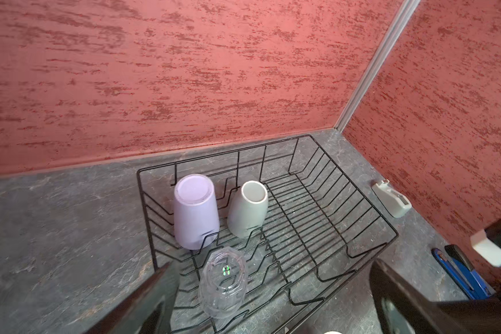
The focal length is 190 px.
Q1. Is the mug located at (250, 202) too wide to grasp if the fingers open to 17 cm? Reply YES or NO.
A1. NO

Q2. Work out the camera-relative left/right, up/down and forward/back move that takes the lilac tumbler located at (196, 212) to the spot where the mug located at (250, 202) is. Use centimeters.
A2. 8 right; 0 up; 5 forward

